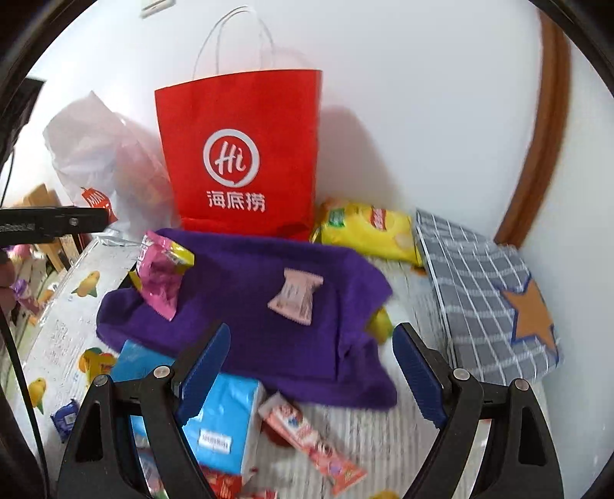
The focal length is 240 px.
Point (370, 370) is how far from point (144, 367) (mm)? Digits only. 219
Tell me the distance from the viewpoint to point (205, 154). [mm] Digits only. 276
Order point (124, 176) and point (370, 370) by distance to the camera: which is closest? point (370, 370)
